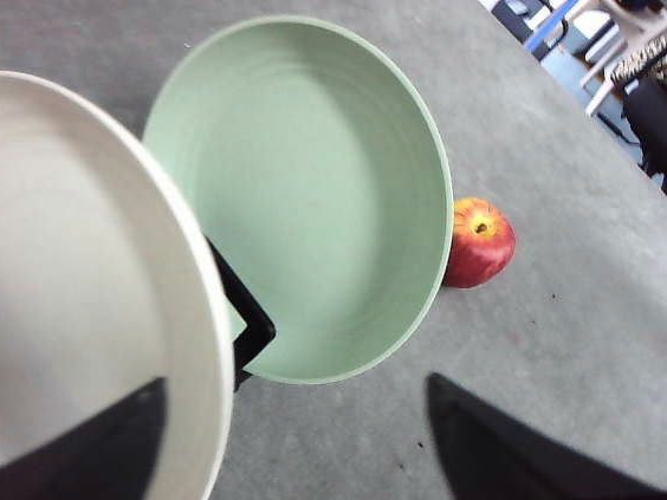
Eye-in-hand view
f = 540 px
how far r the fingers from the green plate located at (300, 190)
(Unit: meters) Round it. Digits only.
0.20

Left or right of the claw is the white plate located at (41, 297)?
left

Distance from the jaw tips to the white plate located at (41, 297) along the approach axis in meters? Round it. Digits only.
0.11

